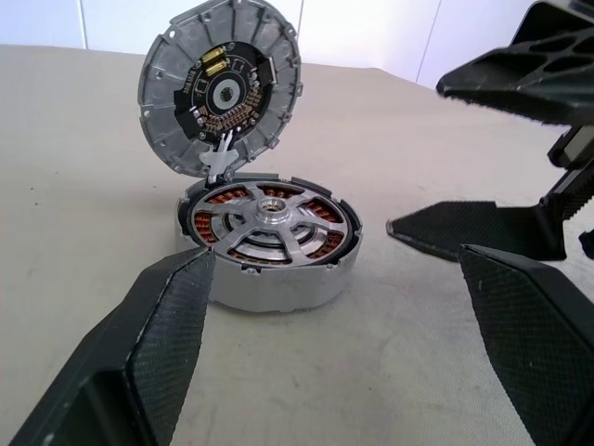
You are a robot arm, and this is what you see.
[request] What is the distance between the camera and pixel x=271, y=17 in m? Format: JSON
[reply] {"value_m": 0.147}
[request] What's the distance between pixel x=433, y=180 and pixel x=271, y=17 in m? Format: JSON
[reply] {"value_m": 0.214}
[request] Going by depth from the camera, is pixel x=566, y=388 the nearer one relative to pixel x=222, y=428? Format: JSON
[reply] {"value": true}
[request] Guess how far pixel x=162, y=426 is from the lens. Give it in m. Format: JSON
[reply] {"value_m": 0.065}
